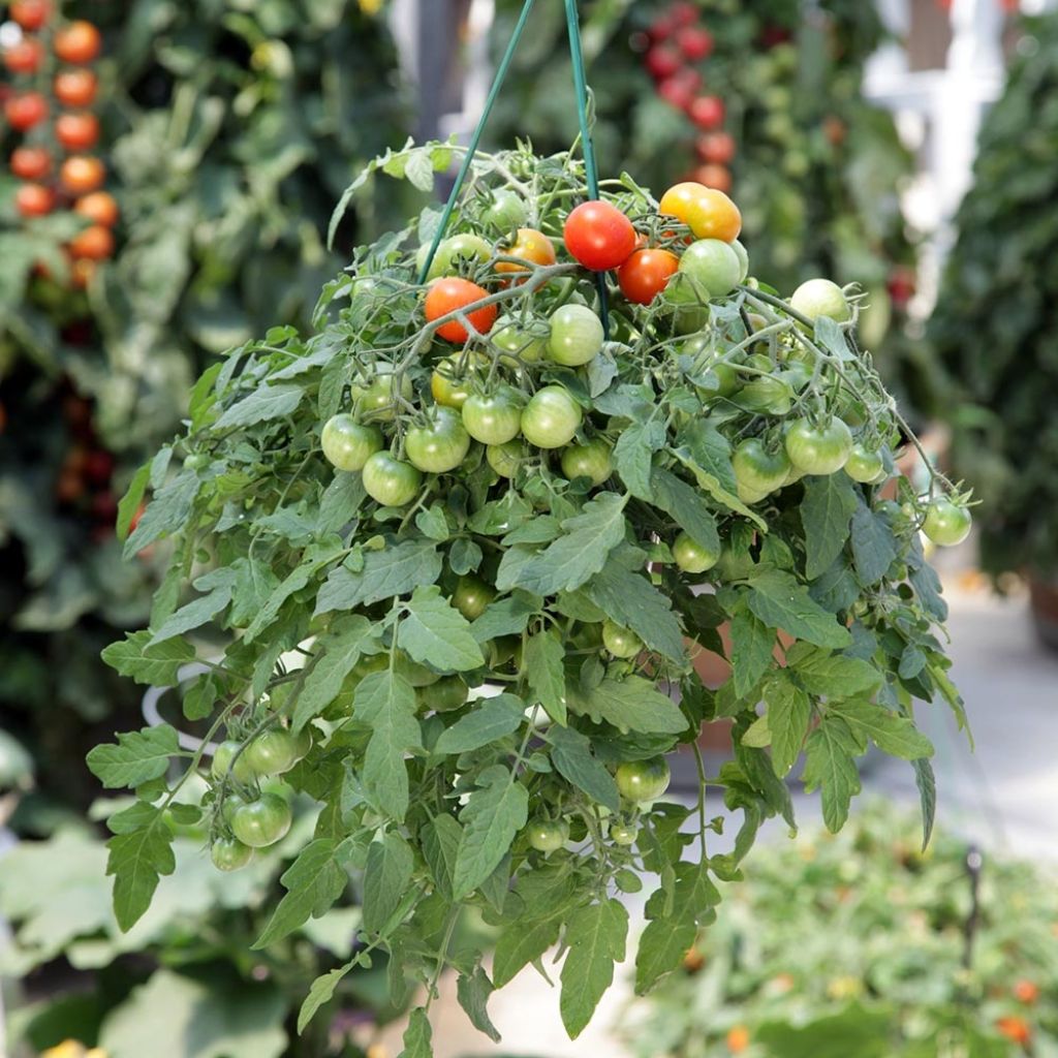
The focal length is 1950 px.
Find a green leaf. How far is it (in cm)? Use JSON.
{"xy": [387, 738], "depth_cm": 73.5}
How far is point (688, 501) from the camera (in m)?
0.75
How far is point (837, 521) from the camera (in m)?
0.78
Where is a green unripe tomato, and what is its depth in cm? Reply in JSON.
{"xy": [819, 445], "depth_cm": 74.7}
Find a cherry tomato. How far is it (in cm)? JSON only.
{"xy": [458, 300], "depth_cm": 78.5}
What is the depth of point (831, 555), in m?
0.78
